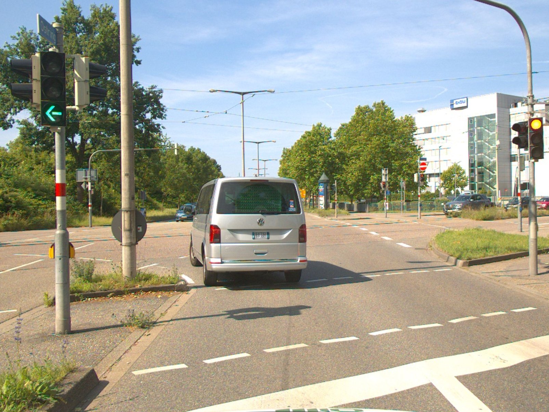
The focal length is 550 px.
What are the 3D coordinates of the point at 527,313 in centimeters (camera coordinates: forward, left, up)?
(783, -362, -146)

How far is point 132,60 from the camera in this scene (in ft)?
31.3

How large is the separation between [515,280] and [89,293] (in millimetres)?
7982

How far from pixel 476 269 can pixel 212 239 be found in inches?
259

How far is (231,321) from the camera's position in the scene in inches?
283

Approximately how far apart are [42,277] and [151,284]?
416 centimetres

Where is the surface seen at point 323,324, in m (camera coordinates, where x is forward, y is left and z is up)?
(7.11, -0.63, -1.45)

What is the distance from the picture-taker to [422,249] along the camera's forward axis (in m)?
17.4

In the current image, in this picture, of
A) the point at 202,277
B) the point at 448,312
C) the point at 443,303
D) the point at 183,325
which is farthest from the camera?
the point at 202,277

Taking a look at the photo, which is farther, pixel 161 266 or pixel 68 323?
pixel 161 266

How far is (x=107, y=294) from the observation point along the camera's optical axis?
356 inches

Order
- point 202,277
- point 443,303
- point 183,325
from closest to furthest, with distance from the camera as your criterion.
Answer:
1. point 183,325
2. point 443,303
3. point 202,277

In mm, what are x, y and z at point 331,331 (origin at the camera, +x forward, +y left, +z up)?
(6681, -685, -1440)

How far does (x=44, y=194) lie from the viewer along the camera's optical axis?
142 feet

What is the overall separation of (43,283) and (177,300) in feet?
13.3

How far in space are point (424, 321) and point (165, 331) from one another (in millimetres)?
3333

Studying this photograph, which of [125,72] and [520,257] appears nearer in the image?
[125,72]

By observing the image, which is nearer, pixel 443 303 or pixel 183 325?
pixel 183 325

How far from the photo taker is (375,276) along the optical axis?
37.6 ft

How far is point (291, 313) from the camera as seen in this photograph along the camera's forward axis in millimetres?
7805

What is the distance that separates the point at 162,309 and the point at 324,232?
61.0 feet

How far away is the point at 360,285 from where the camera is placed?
10.3 m

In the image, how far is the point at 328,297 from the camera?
9.18 m
